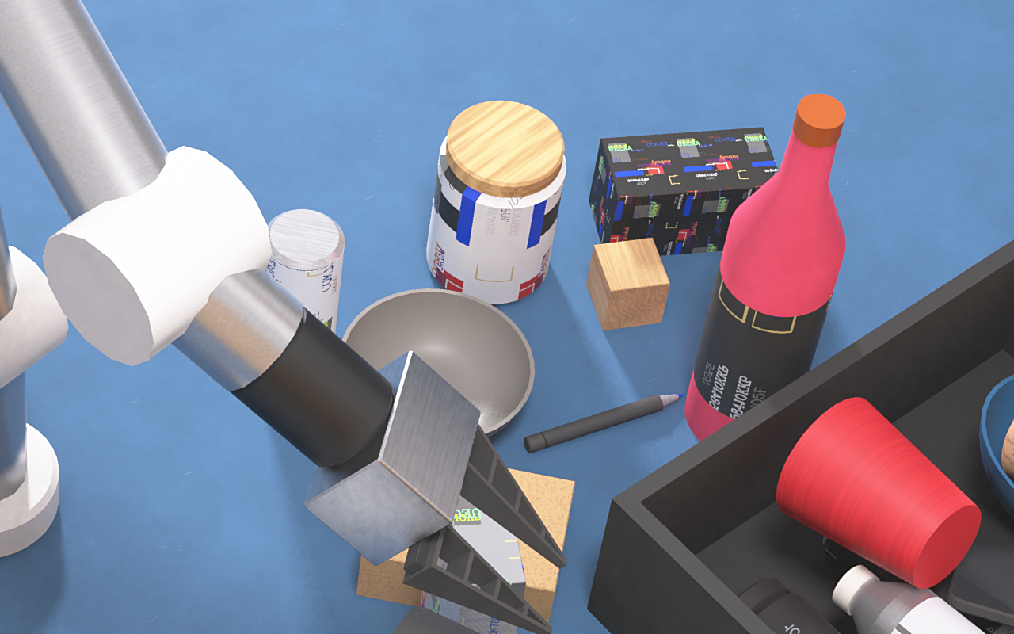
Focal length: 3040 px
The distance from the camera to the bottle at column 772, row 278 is 6 feet.
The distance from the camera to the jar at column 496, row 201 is 7 feet.
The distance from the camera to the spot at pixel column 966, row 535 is 6 feet.
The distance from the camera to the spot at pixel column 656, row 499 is 6 feet.
